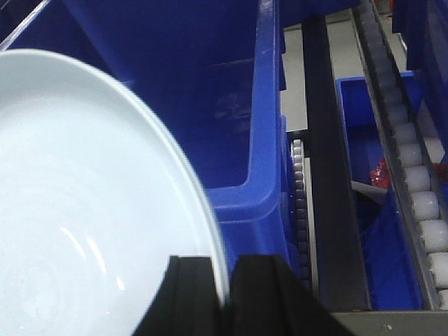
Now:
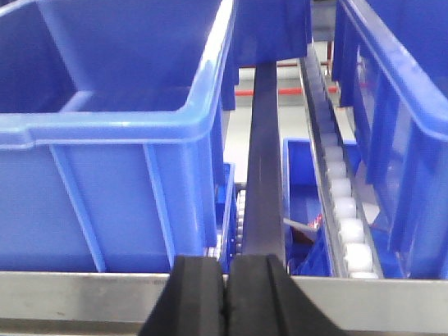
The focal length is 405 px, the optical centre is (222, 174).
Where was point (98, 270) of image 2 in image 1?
hidden
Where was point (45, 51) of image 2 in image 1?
[79, 47]
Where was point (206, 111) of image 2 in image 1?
[274, 183]
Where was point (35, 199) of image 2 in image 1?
hidden
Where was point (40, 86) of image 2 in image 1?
hidden
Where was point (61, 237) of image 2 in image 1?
hidden
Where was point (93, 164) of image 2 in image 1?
hidden
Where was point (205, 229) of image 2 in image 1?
hidden
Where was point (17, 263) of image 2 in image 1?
hidden
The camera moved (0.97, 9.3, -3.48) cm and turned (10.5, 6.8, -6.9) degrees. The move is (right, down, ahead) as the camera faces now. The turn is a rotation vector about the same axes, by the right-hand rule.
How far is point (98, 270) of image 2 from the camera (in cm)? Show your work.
In image 1: hidden, so can't triangulate
Depth by eye ≈ 36.2 cm
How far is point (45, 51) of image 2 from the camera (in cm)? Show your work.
In image 1: (79, 47)
Lens distortion: small
Corrected for the turn = (79, 47) rotated by (-10.5, -6.8, 6.9) degrees = (42, 102)
Parallax in y = 102 − 51 = 51 px
Pixels from centre = 102 − 174 = -72 px
Depth = (focal length × move down − pixels from centre × move ahead) / parallax = (405 × 9.3 − (-72) × (-3.48)) / 51 = (3766.5 − 250.56) / 51 = 3515.94 / 51 = 68.9 cm
